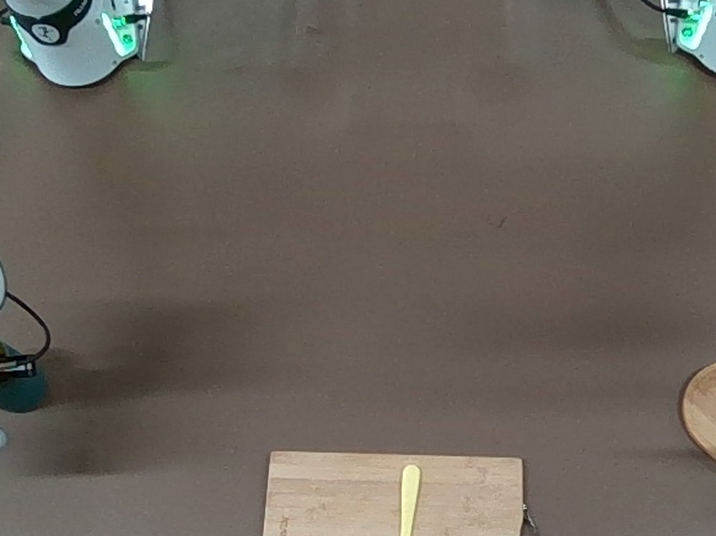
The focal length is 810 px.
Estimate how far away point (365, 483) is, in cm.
104.7
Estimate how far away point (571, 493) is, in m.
1.053
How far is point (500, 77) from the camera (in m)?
1.282
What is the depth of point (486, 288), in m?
1.157
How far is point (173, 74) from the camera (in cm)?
129.7
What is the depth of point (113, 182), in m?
1.232
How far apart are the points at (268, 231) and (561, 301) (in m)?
0.440
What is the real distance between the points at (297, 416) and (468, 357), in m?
0.247
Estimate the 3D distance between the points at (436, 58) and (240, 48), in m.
0.320
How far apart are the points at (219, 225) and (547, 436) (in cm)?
56.5
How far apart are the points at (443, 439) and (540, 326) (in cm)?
21.3
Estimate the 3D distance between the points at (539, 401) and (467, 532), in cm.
20.4
